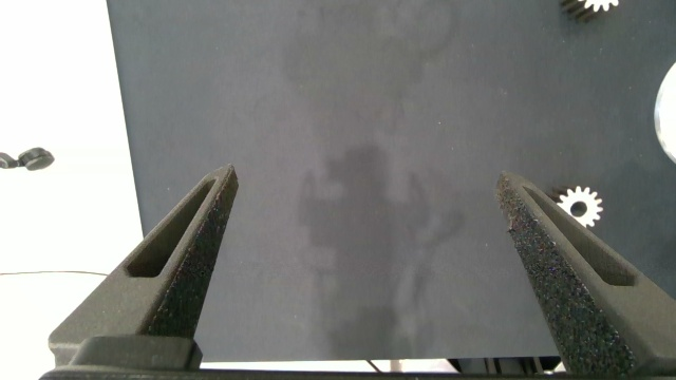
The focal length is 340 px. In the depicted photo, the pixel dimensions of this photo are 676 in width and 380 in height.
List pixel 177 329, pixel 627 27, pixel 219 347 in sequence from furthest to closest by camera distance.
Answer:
pixel 219 347 → pixel 627 27 → pixel 177 329

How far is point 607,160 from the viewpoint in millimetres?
324

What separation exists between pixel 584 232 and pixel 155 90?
14.72 inches

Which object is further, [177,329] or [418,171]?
[418,171]

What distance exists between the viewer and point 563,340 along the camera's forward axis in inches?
3.39

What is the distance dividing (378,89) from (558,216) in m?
0.255

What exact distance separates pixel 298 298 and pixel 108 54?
1.042 ft

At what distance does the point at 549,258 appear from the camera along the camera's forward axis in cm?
9.2

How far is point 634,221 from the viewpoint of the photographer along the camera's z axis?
0.329m

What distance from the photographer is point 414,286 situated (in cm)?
35.5

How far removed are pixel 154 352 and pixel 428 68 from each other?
324 millimetres

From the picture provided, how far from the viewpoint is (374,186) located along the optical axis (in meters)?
0.345

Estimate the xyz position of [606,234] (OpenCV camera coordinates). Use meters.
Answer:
(0.264, 0.044, 0.333)

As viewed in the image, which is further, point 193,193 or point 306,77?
point 306,77

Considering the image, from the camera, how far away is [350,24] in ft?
1.065

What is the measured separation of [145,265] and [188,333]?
0.065 ft

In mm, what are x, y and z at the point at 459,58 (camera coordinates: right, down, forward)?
(115, -124, 322)

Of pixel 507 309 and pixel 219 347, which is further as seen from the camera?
pixel 219 347

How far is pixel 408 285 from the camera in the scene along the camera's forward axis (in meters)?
0.355

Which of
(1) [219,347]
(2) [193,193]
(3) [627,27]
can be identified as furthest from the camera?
(1) [219,347]

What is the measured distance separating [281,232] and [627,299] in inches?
12.18

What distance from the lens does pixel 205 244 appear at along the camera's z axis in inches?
3.78

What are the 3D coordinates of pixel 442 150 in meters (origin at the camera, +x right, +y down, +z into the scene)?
(0.102, -0.038, 0.335)
